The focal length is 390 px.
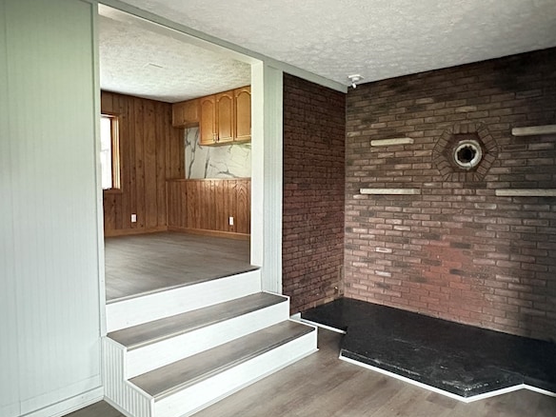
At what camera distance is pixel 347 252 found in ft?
15.8

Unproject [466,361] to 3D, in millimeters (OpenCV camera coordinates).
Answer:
(1489, 1210, 3039)

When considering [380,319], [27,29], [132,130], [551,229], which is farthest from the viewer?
[132,130]

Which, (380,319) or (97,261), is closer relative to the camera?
(97,261)

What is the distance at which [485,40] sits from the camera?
321cm

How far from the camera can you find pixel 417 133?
4208 millimetres

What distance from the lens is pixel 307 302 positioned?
4293 mm

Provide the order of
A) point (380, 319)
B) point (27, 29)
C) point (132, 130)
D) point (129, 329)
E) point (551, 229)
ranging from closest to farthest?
point (27, 29)
point (129, 329)
point (551, 229)
point (380, 319)
point (132, 130)

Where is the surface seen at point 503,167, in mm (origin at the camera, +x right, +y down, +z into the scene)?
(2141, -393, 3664)

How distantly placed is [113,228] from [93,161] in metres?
3.87

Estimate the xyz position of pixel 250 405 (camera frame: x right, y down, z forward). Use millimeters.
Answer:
(-179, 1301, 2571)

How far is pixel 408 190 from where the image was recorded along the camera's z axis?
4238 mm

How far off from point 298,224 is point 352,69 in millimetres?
1708

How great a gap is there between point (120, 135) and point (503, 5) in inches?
208

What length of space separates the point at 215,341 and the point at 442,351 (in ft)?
6.14

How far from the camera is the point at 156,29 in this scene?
298cm

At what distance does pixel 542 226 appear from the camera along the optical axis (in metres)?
3.45

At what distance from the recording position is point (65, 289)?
2.51 m

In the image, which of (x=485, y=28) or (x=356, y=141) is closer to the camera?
(x=485, y=28)

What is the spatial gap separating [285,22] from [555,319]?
3.42m

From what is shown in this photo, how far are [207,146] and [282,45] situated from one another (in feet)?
11.1

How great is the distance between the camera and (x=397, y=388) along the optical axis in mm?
2797

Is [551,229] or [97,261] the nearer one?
[97,261]
